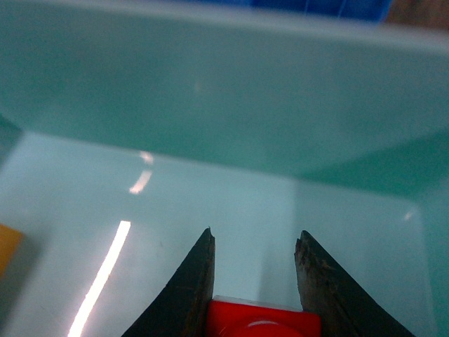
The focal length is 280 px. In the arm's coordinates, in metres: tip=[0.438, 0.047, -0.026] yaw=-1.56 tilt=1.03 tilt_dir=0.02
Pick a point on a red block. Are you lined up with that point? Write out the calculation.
Red block: pixel (264, 321)
Spot straight below the gripper: (246, 268)
Offset right in the image ~ 0.001 m
Offset up in the image ~ -0.027 m
Image right, in the arm's axes = (cos(yaw), sin(yaw)) = (cos(-1.56), sin(-1.56)) = (0.011, -1.000)
Image up, in the arm's axes = (-sin(yaw), cos(yaw)) = (1.000, 0.011)
Move = offset right * image right + offset up * image up = 0.001 * (0.011, -1.000) + (-0.027) * (1.000, 0.011) = (-0.027, -0.001) m
New position = tip + move = (0.438, 0.047) + (-0.027, -0.001) = (0.411, 0.046) m
Distance to move = sqrt((-0.027)**2 + (-0.001)**2) = 0.027 m
Lined up (within 0.02 m)? 0.027 >= 0.02, so no
